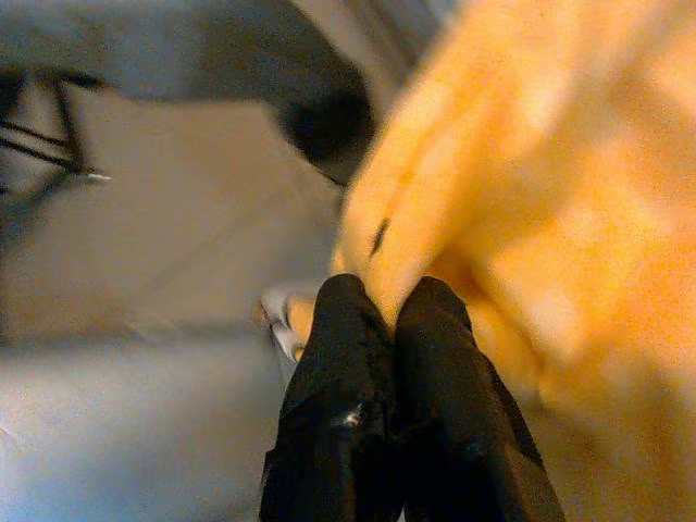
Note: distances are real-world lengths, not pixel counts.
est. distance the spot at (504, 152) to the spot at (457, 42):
0.023 m.
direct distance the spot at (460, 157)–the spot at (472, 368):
0.039 m.
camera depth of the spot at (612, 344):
0.087 m.
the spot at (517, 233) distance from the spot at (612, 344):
0.029 m.
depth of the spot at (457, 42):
0.085 m.
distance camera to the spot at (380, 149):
0.084 m.
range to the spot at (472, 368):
0.065 m.
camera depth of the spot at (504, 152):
0.086 m.
